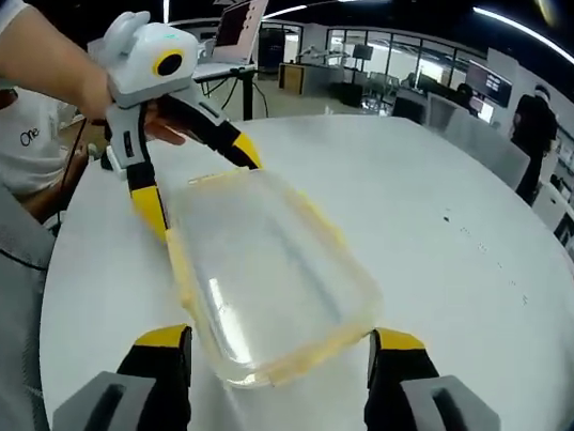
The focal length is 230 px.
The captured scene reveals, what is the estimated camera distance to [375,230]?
278 millimetres

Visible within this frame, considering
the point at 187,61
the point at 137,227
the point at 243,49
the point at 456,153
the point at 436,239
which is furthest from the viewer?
the point at 456,153

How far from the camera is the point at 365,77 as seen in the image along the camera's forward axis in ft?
14.726

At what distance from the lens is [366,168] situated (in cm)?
40.9

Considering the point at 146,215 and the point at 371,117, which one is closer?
the point at 146,215

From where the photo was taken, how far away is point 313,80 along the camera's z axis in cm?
430.1

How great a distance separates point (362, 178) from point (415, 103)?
4.163 m

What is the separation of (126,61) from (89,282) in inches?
9.06

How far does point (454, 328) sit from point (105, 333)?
35.6 cm

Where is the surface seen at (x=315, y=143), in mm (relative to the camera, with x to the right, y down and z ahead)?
(64, -157, 476)

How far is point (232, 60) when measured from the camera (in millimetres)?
537

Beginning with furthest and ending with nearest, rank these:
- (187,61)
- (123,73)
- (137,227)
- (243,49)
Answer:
(243,49) → (137,227) → (187,61) → (123,73)

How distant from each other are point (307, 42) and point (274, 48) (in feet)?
3.410

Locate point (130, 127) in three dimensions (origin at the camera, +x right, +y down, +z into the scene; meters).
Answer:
(-0.131, -0.076, 0.147)

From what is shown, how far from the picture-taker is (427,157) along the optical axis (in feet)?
1.691

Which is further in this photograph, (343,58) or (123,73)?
(343,58)

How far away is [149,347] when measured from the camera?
70 mm

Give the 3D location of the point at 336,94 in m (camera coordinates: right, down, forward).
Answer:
(1.189, -2.858, 4.708)

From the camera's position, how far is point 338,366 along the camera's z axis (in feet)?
0.496

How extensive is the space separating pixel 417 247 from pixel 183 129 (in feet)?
1.045

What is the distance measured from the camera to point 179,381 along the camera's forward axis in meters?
0.061

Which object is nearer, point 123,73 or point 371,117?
point 123,73

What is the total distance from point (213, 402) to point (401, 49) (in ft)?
22.117
